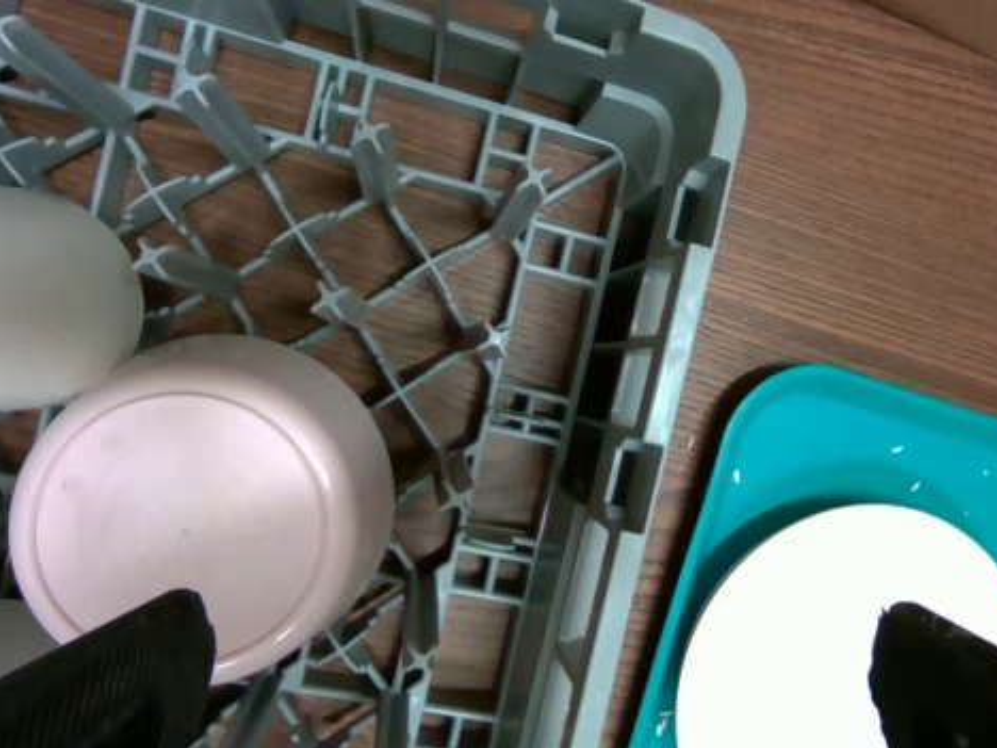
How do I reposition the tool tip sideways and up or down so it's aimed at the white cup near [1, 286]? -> 13.7 centimetres to the left and 1.8 centimetres up
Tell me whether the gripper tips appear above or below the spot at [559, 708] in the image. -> above
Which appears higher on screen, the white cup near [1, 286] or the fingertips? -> the white cup near [1, 286]
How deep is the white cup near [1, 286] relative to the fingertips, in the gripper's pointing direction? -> 9.6 centimetres
